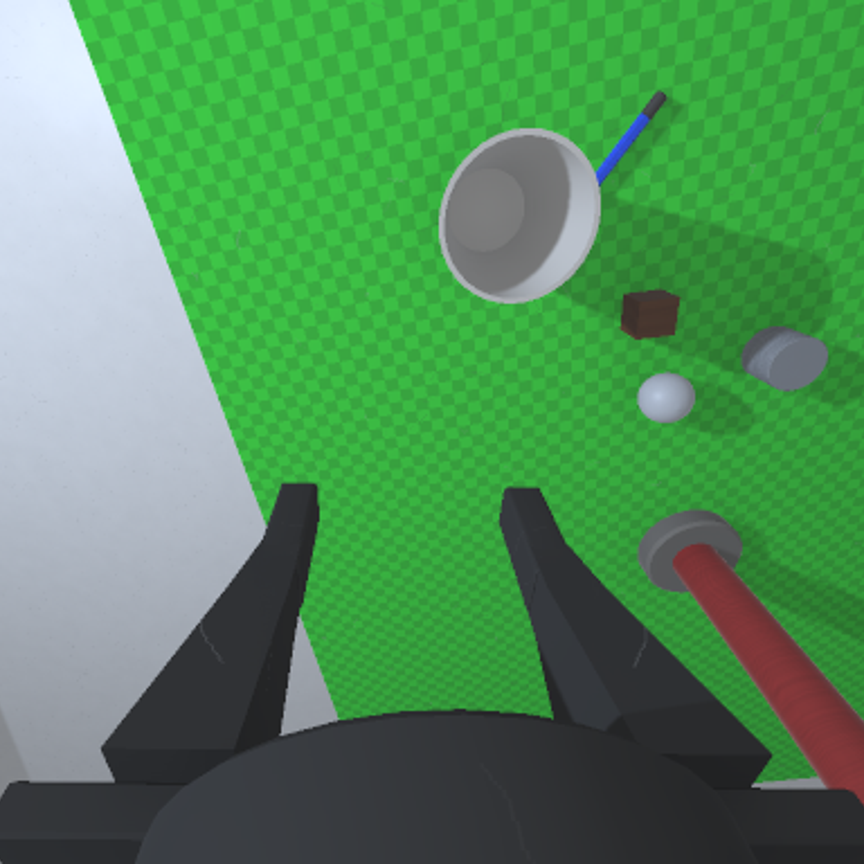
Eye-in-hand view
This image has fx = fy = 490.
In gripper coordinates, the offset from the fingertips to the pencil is 6.0 inches right, 3.8 inches up and 10.4 inches forward.
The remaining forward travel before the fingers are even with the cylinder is 9.3 inches.
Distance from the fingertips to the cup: 11.2 inches.
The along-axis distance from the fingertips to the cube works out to 9.5 inches.
